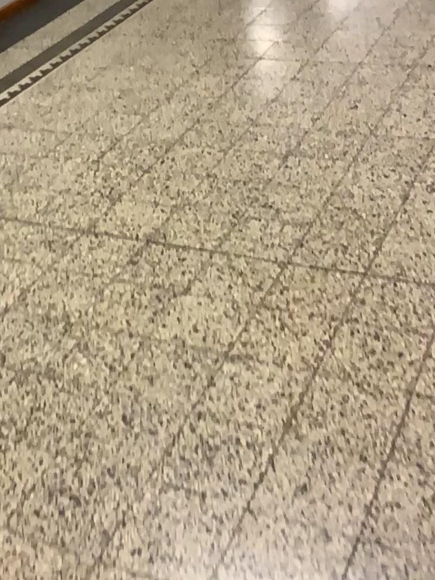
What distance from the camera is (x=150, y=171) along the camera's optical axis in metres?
2.94

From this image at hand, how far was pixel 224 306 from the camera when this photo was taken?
2277mm

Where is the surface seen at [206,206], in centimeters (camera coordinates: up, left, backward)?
(25, 3, -271)

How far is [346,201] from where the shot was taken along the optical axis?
2.68m

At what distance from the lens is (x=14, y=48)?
4100 mm

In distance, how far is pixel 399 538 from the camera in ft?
5.43

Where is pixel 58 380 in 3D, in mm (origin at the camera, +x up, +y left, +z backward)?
(-203, 357, -2080)

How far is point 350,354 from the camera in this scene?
2088mm

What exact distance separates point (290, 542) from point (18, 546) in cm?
48

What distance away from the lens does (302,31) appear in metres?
3.97

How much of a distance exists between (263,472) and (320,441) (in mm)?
137

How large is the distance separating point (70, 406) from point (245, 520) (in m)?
0.49

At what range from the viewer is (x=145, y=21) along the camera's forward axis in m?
4.26

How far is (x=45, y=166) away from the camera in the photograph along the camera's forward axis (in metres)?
3.03

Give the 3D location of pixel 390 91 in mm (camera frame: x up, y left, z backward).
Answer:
(706, -615, -3332)
